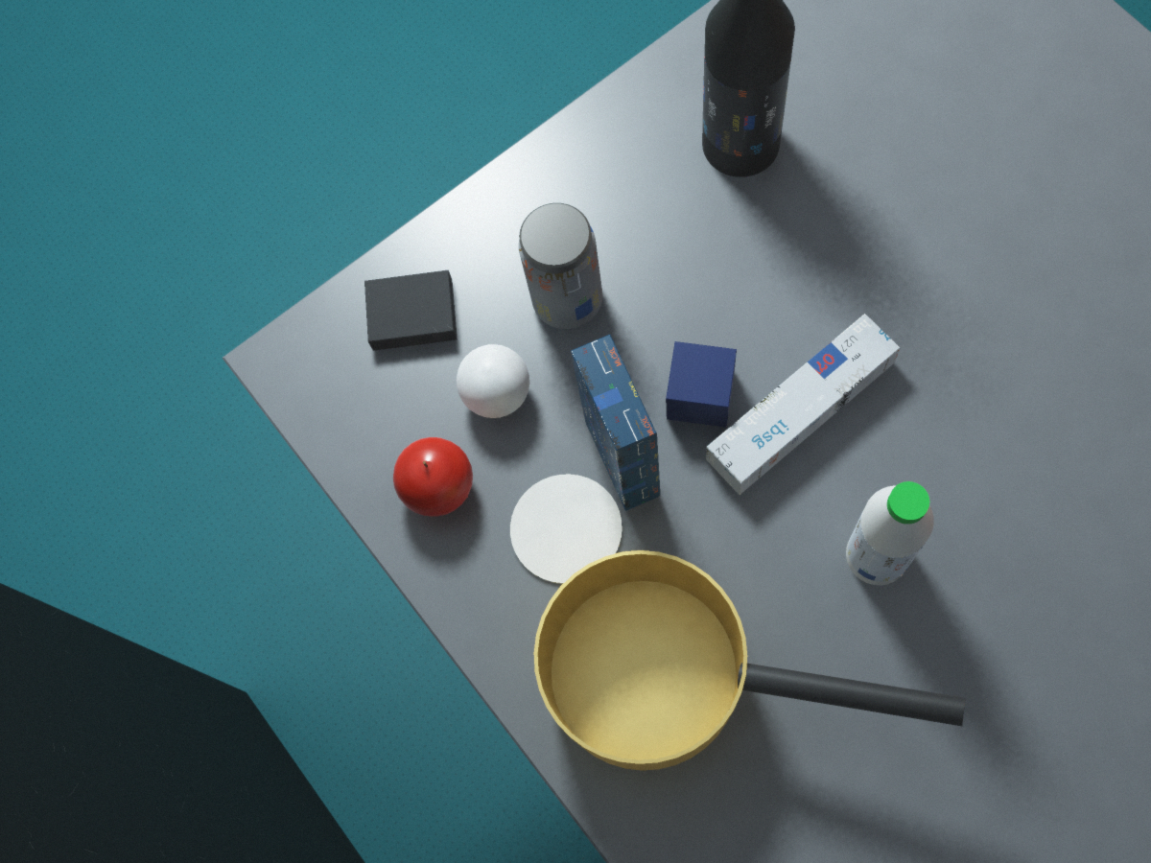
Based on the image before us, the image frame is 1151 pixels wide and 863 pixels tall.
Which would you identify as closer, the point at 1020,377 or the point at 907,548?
the point at 907,548

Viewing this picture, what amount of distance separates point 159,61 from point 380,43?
421 millimetres

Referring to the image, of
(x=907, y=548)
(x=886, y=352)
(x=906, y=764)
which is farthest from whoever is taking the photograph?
(x=886, y=352)

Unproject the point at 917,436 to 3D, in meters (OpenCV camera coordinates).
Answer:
(0.308, 0.005, 1.207)

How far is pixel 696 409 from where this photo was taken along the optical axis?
46.91 inches

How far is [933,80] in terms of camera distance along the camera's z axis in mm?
1323

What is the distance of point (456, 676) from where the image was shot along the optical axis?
2112 millimetres

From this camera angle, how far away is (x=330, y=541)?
2.198m

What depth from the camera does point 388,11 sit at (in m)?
2.524

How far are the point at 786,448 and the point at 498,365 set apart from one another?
0.873 ft

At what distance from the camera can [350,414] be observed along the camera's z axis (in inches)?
49.42

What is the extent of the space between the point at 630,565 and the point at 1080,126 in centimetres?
62.3

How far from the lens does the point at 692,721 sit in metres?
1.138

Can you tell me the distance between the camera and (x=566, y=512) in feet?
3.953

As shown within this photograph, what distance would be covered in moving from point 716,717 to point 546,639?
162mm

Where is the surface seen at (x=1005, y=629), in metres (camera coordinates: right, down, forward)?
(0.368, 0.169, 1.147)

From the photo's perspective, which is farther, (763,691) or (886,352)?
(886,352)
